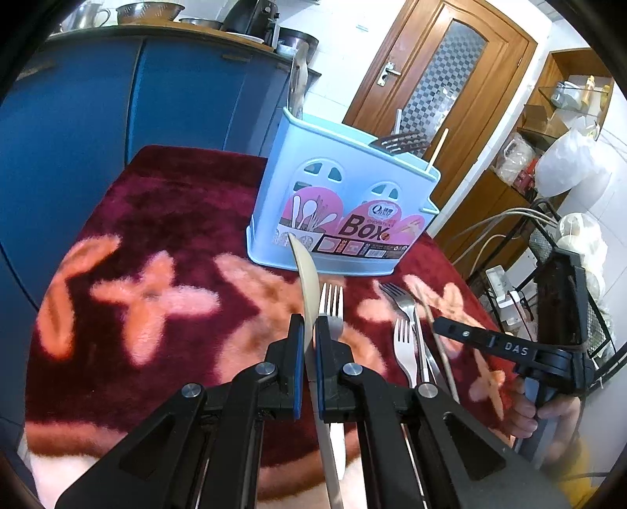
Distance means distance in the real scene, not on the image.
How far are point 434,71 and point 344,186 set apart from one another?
5.044ft

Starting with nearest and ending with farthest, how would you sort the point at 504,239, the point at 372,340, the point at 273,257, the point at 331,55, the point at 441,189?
the point at 372,340 → the point at 273,257 → the point at 504,239 → the point at 331,55 → the point at 441,189

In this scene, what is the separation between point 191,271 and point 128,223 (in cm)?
9.8

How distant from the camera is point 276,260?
239 millimetres

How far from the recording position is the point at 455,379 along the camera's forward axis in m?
0.206

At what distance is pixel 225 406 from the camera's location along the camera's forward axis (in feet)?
0.200

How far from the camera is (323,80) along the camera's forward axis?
4.019 feet

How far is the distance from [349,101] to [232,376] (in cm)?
158.7

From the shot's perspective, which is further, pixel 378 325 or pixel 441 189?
pixel 441 189

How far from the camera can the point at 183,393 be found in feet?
0.209

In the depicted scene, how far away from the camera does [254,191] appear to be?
1.078 feet

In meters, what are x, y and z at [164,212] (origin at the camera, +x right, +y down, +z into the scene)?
(-0.166, -0.055, 0.230)

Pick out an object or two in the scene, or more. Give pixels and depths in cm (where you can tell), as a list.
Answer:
- red patterned cloth [165,219]: 22.2 cm
- light blue utensil box [345,204]: 20.0 cm
- dark spatula [400,143]: 16.3 cm
- beige spoon [306,274]: 12.0 cm
- wire rack [549,251]
- wooden door [443,78]: 99.7 cm

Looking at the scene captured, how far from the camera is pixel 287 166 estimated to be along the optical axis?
173mm

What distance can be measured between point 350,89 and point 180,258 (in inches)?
60.21

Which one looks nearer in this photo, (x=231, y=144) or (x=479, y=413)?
(x=479, y=413)

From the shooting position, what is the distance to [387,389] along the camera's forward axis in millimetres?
68

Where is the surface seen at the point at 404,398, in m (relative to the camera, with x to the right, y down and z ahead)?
(0.031, 0.047, 0.068)
